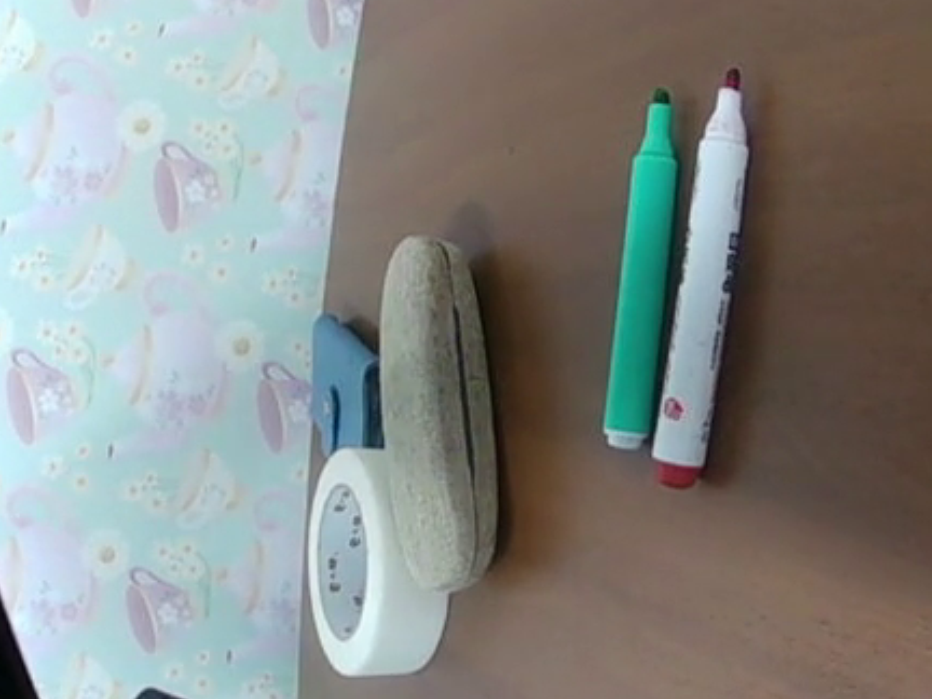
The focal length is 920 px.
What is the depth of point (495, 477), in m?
0.384
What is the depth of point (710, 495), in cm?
28.1
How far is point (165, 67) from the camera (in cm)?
58.3
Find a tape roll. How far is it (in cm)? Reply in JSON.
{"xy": [376, 618], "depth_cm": 42.0}
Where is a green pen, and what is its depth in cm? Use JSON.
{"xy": [639, 307], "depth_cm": 29.3}
